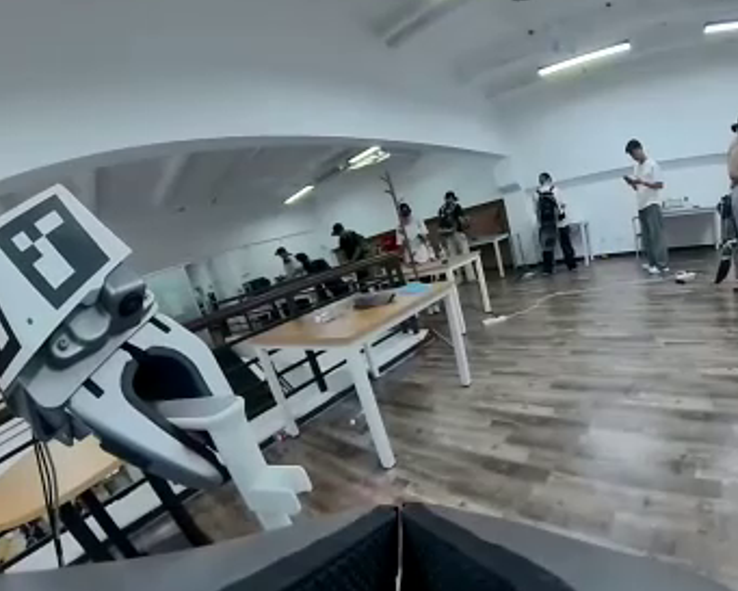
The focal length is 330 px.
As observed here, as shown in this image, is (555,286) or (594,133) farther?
(594,133)

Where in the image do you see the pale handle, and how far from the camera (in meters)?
(267,488), 0.173 meters

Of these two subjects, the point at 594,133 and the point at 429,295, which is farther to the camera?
the point at 594,133

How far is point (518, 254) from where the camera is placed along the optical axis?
5.78 m

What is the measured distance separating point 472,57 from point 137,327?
5.55m

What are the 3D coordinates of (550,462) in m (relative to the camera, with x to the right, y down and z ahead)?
(0.809, 0.732, 1.203)

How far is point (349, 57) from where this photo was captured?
122.11 inches

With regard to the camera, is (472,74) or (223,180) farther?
(223,180)

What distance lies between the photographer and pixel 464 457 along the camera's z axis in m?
1.44

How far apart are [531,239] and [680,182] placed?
2658 mm

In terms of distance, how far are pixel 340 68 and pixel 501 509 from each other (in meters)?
3.77

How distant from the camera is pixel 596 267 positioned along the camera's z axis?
4356 millimetres

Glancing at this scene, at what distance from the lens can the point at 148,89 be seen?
1853mm

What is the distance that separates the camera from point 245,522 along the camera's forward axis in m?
1.38

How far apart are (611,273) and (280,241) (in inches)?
212.78

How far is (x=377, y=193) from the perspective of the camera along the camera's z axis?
6.48 m

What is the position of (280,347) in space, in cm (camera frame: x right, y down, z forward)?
(-50.7, 28.7, 182.2)

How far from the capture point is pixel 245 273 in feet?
19.07
